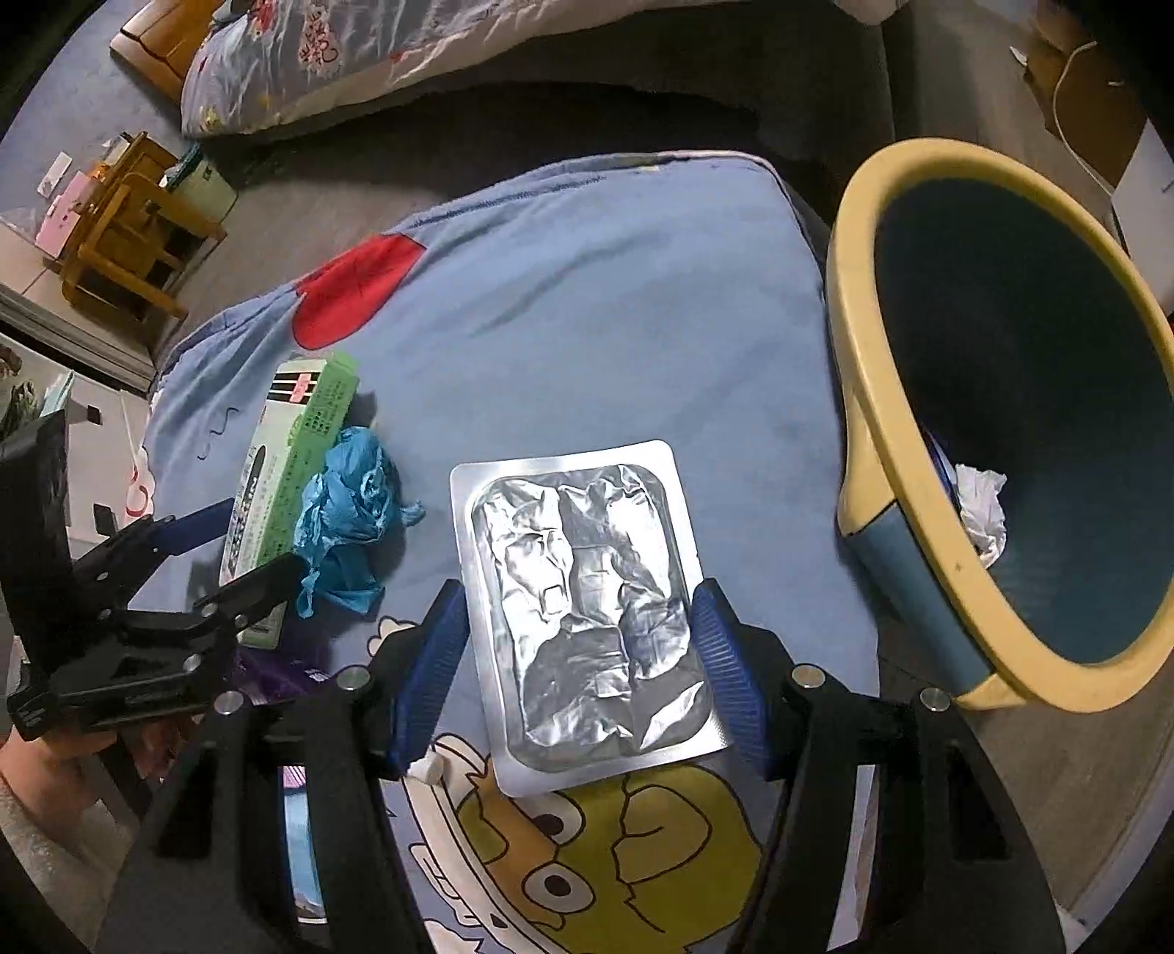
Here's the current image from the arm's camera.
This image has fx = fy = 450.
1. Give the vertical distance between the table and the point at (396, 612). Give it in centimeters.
0.0
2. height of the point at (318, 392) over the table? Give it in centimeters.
4.0
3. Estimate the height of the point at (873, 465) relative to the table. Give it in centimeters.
2.1
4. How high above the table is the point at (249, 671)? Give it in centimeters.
3.0
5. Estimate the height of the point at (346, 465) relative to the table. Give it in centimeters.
2.8
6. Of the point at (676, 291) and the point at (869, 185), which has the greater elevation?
point at (869, 185)
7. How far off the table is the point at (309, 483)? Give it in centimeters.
3.5
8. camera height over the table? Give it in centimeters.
14.2
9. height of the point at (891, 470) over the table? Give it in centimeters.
2.5
